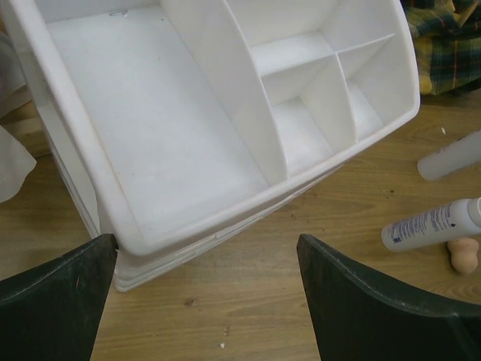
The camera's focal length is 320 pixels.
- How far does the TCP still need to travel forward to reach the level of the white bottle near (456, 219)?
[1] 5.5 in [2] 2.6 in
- 1
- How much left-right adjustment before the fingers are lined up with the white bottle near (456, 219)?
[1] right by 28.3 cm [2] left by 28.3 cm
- 1
